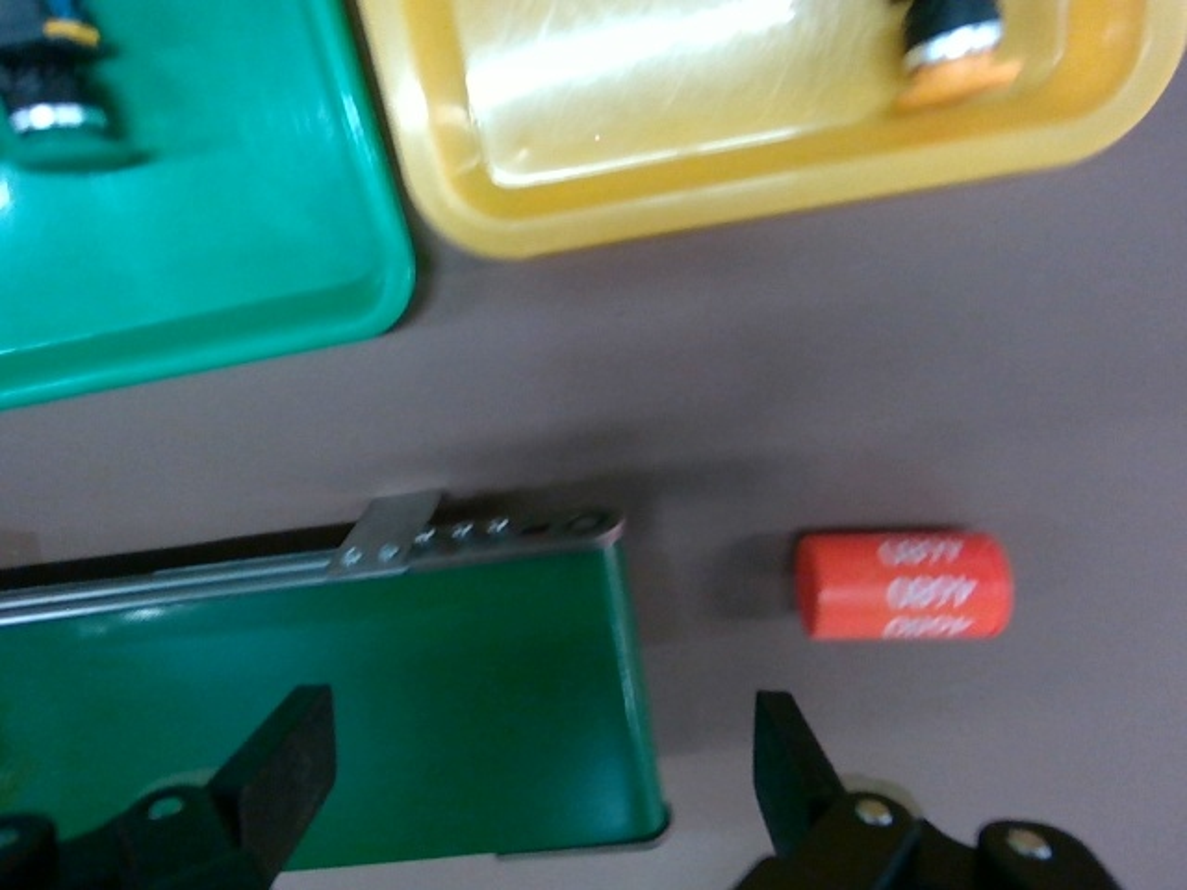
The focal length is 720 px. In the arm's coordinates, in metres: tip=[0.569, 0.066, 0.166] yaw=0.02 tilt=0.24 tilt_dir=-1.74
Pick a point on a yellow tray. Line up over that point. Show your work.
Yellow tray: at (559, 125)
Going straight down, the gripper lands at: (586, 450)
Gap right in the image ~ -0.007 m
Gap up in the image ~ 0.134 m
Image right, in the arm's axes = (cos(yaw), sin(yaw)) = (cos(0.02), sin(0.02)) = (1.000, 0.020)
Image up, in the arm's axes = (-sin(yaw), cos(yaw)) = (-0.020, 1.000)
Move = gap right * image right + gap up * image up = -0.007 * (1.000, 0.020) + 0.134 * (-0.020, 1.000) = (-0.010, 0.134) m
New position = tip + move = (0.569, 0.066) + (-0.010, 0.134) = (0.559, 0.200) m
Distance to move = sqrt((-0.010)**2 + 0.134**2) = 0.134 m
Lined up to begin with (within 0.02 m)? 0.134 >= 0.02, so no
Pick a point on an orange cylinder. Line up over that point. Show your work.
Orange cylinder: at (896, 584)
Going straight down, the gripper lands at: (586, 450)
Gap right in the image ~ 0.132 m
Gap up in the image ~ -0.049 m
Image right, in the arm's axes = (cos(yaw), sin(yaw)) = (cos(0.02), sin(0.02)) = (1.000, 0.020)
Image up, in the arm's axes = (-sin(yaw), cos(yaw)) = (-0.020, 1.000)
Move = gap right * image right + gap up * image up = 0.132 * (1.000, 0.020) + (-0.049) * (-0.020, 1.000) = (0.133, -0.046) m
New position = tip + move = (0.569, 0.066) + (0.133, -0.046) = (0.702, 0.020) m
Distance to move = sqrt(0.133**2 + (-0.046)**2) = 0.141 m
Lined up to begin with (within 0.02 m)? 0.141 >= 0.02, so no
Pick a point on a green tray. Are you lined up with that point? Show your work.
Green tray: at (249, 241)
Going straight down, the gripper lands at: (586, 450)
Gap right in the image ~ -0.136 m
Gap up in the image ~ 0.093 m
Image right, in the arm's axes = (cos(yaw), sin(yaw)) = (cos(0.02), sin(0.02)) = (1.000, 0.020)
Image up, in the arm's axes = (-sin(yaw), cos(yaw)) = (-0.020, 1.000)
Move = gap right * image right + gap up * image up = -0.136 * (1.000, 0.020) + 0.093 * (-0.020, 1.000) = (-0.138, 0.090) m
New position = tip + move = (0.569, 0.066) + (-0.138, 0.090) = (0.431, 0.156) m
Distance to move = sqrt((-0.138)**2 + 0.090**2) = 0.165 m
Lined up (within 0.02 m)? 0.165 >= 0.02, so no
